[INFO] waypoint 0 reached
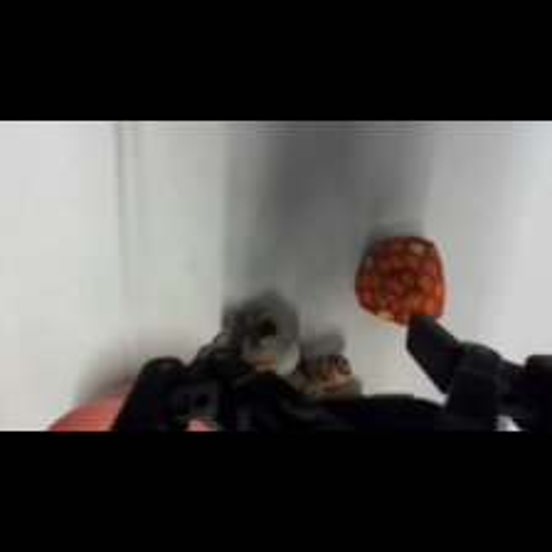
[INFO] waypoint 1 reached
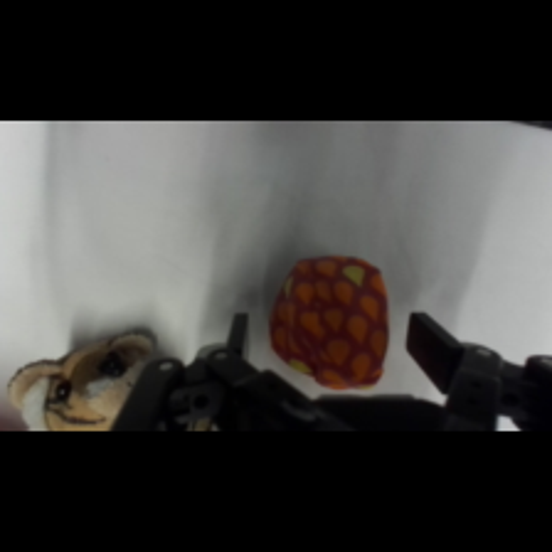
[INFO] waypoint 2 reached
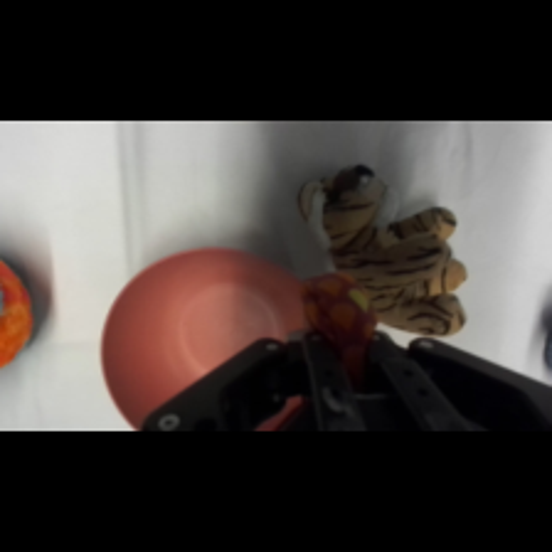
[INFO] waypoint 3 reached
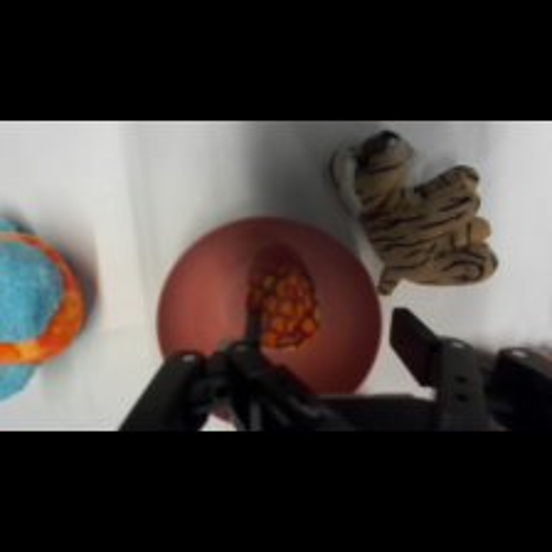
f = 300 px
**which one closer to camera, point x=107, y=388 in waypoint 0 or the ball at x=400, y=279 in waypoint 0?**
The ball at x=400, y=279 in waypoint 0.

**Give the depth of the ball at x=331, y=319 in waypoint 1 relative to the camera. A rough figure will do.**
139 mm.

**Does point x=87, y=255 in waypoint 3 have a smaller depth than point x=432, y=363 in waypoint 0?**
No.

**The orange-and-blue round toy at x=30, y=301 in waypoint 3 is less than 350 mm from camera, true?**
Yes.

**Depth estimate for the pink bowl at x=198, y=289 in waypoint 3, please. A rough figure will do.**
262 mm.

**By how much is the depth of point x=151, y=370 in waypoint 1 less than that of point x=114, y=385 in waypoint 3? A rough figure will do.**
218 mm.

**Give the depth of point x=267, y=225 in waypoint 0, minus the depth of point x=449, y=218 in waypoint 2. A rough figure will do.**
43 mm.

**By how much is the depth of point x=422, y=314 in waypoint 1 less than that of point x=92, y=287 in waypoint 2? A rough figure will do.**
132 mm.

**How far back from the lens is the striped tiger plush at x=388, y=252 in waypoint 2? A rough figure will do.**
199 mm.

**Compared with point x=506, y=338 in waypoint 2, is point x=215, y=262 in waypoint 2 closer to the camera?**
Yes.

